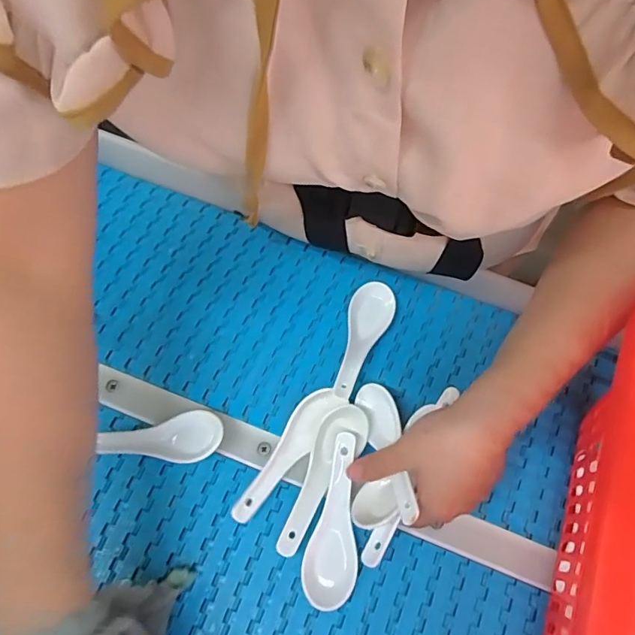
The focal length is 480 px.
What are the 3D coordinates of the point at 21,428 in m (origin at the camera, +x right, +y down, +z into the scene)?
(-0.163, 0.062, 0.284)

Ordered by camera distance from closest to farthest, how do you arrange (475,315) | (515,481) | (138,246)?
(515,481), (475,315), (138,246)

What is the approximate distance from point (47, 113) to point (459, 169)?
0.611 ft

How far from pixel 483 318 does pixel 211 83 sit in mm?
317

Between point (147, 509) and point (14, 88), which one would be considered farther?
point (147, 509)

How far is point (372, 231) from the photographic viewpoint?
13.89 inches

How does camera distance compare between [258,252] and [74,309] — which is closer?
[74,309]

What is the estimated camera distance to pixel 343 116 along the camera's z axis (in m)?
0.227

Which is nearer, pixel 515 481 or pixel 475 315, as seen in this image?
pixel 515 481

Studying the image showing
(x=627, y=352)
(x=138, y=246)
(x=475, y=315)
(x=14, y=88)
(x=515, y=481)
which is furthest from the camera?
(x=138, y=246)

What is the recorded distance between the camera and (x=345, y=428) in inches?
15.41

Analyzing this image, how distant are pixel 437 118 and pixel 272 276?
29.3cm

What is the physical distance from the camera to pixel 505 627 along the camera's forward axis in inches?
13.62

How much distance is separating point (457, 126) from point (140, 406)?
344 millimetres

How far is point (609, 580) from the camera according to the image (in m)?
0.204

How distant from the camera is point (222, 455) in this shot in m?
0.411

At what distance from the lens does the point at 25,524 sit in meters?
0.278

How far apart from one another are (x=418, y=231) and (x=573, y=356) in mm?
135

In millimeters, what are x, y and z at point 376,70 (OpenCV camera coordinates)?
(24, -99, 196)

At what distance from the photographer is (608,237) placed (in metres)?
0.310

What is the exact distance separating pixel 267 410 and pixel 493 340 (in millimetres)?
215

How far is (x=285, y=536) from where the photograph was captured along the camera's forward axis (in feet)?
1.214

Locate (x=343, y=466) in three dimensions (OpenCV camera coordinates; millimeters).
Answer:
(21, 118, 378)
